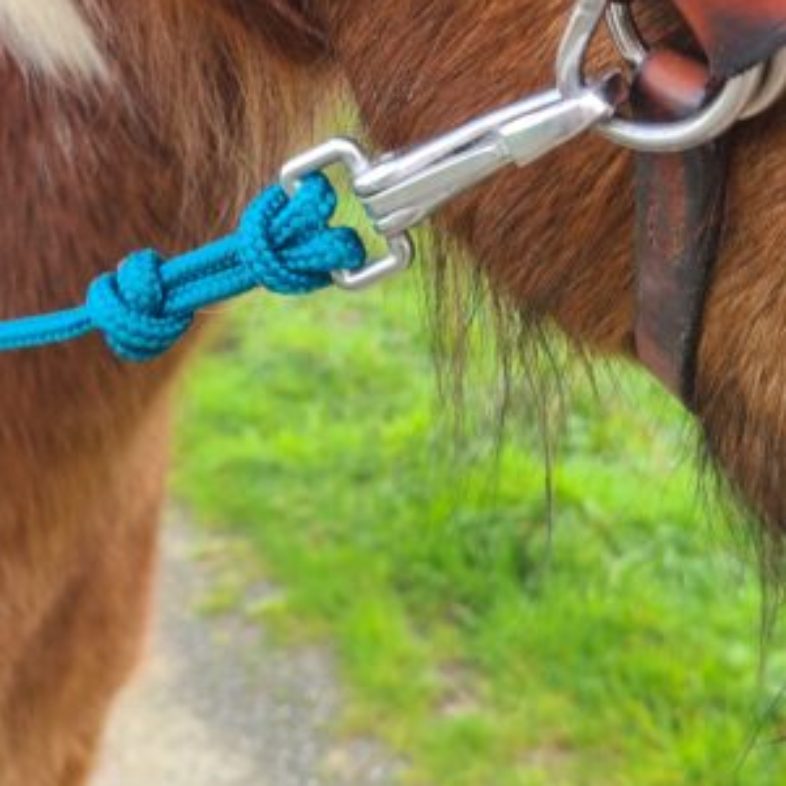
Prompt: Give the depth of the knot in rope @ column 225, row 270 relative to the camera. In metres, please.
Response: 0.717 metres

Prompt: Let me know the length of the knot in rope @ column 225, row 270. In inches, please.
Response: 3.1 inches

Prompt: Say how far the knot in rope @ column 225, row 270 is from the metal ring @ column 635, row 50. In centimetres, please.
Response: 17.9 centimetres

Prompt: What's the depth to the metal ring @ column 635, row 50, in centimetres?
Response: 58.8 centimetres

